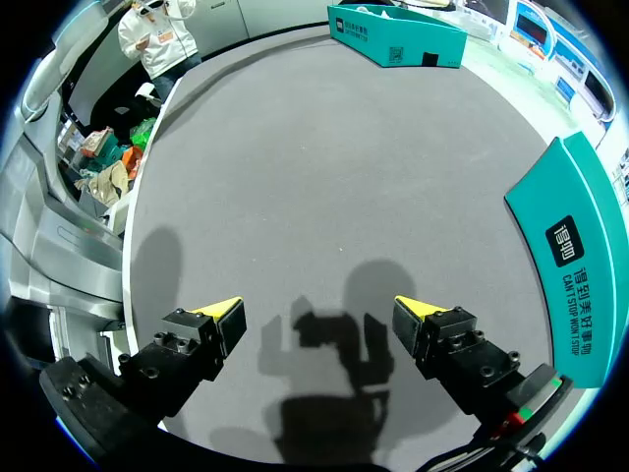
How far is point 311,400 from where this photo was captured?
159mm

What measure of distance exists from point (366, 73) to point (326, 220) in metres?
0.38

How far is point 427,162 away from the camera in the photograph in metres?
0.26

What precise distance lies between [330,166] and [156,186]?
1.103ft

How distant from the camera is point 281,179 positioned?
27.0 centimetres

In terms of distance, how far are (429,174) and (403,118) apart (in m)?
0.12

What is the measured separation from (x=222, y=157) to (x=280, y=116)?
12.4 centimetres

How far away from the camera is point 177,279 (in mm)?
231

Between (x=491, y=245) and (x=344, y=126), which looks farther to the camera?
(x=344, y=126)

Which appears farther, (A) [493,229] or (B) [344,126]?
(B) [344,126]

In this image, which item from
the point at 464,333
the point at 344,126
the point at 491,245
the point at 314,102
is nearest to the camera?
the point at 464,333

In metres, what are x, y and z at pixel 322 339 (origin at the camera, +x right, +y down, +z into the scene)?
(0.004, 0.114, 0.187)

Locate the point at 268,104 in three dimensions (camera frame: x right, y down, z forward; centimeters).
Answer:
(-9.8, -23.9, 35.2)

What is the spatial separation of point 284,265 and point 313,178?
0.12 metres

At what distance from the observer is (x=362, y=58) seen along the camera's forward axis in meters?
0.41

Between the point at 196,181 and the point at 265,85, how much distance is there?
0.28 meters

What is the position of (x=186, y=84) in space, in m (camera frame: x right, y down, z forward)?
(-0.509, -0.546, 0.537)

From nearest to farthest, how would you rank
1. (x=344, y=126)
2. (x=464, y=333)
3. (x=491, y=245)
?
(x=464, y=333) → (x=491, y=245) → (x=344, y=126)

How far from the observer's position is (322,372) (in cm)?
17.2

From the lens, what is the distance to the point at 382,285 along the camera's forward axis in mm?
201

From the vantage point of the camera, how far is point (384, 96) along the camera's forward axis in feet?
1.06

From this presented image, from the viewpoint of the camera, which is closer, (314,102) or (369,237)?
(369,237)

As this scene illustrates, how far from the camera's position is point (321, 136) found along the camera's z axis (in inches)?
11.59
